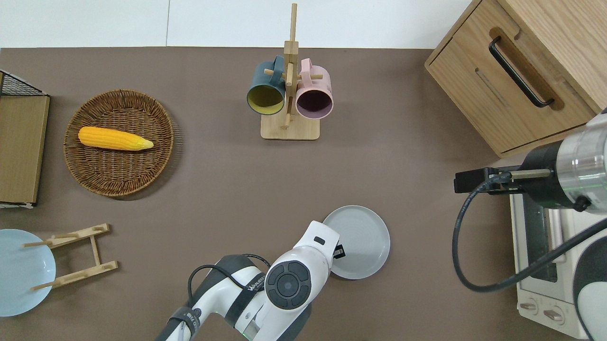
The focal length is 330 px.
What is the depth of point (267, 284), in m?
0.488
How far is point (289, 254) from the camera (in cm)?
52.0
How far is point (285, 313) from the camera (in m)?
0.483
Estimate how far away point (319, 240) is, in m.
0.626
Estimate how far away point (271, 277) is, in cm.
49.0
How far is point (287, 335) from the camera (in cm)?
51.4
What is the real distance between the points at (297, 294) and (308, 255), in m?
0.071
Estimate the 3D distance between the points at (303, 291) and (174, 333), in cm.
18.5
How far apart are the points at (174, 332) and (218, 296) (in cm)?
8.7
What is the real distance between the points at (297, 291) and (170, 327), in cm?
18.1
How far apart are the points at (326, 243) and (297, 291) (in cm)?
15.9
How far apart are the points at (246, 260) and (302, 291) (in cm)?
14.2
